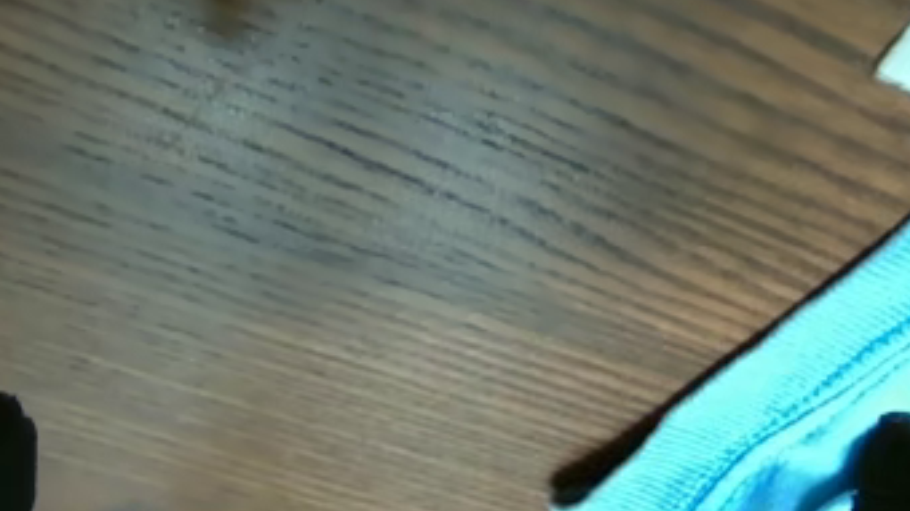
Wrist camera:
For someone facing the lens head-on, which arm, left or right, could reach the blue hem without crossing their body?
left
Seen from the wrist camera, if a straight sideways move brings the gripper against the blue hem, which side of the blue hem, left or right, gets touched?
left
